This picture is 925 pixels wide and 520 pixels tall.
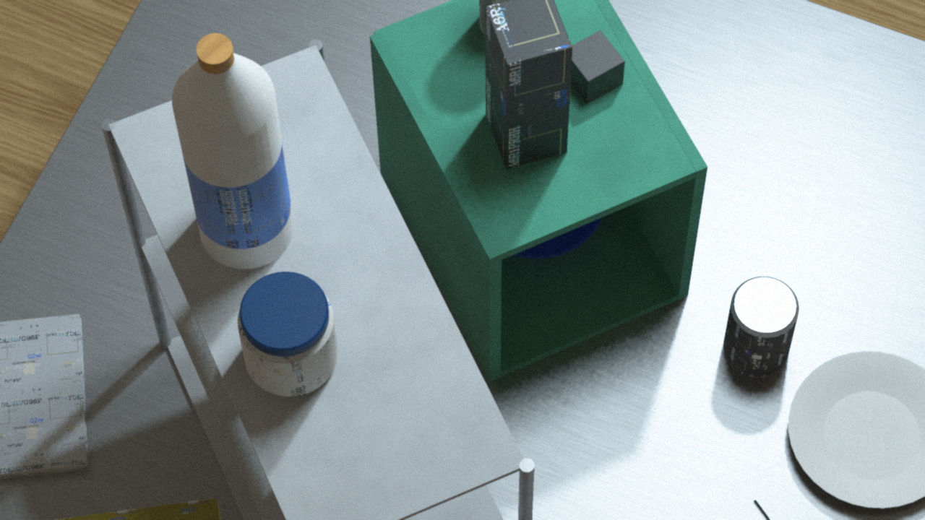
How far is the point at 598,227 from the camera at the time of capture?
289.3 centimetres

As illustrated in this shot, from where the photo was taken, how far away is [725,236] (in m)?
2.901

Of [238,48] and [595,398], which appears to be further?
[238,48]

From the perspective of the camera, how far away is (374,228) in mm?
2362

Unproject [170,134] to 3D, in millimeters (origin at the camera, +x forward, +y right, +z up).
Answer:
(2411, -277, 119)

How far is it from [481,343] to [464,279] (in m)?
0.090

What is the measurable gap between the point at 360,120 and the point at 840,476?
70.0 centimetres

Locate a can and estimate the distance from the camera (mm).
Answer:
(760, 326), 2726 mm

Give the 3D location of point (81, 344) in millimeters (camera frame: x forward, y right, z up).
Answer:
(2833, -426, -95)

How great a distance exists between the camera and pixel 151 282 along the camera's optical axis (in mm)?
2698

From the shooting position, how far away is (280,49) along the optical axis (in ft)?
9.921

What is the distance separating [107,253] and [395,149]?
0.365 metres

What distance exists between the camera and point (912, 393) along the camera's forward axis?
2797 mm

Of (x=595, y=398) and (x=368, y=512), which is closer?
(x=368, y=512)

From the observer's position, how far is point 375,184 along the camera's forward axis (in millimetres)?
2384

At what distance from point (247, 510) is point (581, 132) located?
55.0 cm

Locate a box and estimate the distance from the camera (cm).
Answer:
(527, 79), 246.2 cm

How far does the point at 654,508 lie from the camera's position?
108.19 inches

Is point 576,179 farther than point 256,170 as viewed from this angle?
Yes
